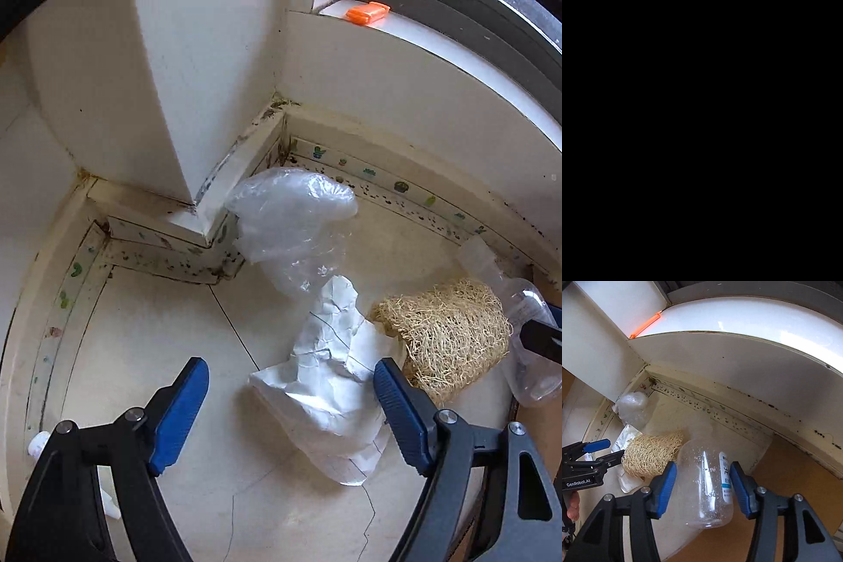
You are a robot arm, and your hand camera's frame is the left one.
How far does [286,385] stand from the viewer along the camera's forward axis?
4.06 inches

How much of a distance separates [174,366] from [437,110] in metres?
0.21

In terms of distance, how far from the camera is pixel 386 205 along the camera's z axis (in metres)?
0.18

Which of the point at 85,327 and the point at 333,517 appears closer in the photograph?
the point at 333,517

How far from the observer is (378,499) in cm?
11.6

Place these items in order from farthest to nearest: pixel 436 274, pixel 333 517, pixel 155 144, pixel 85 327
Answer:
1. pixel 436 274
2. pixel 85 327
3. pixel 333 517
4. pixel 155 144

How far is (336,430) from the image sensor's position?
9.5 cm

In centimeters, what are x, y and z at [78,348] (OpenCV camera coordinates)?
(-13.2, 4.2, 13.2)

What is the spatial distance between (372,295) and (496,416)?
0.15 m

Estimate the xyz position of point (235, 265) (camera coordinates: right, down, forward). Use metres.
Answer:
(-0.027, -0.009, 0.153)

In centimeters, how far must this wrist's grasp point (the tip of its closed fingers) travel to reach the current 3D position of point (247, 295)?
4.6

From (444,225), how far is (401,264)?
57mm

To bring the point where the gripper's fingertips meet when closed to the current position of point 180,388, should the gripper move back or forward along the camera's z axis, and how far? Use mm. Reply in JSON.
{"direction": "back", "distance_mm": 42}

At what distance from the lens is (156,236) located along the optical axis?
0.14 m

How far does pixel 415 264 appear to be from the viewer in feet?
0.54

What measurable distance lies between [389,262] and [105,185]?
0.605 ft

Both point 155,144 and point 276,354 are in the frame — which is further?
point 276,354

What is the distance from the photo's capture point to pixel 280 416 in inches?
4.40

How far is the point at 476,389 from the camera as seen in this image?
5.53 inches

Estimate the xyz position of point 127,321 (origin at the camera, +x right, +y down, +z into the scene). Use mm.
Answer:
(-93, 24, 142)

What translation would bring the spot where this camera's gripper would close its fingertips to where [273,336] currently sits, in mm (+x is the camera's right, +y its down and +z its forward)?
(-8, -10, 17)

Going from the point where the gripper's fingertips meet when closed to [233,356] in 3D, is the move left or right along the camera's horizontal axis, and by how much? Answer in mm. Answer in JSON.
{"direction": "left", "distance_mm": 29}

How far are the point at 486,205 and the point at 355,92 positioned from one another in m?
0.12

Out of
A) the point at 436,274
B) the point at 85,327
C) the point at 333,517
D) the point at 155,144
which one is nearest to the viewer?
the point at 155,144

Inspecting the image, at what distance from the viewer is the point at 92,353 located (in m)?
0.13

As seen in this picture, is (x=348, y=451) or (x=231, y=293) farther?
(x=231, y=293)

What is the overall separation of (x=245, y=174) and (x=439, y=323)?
126mm
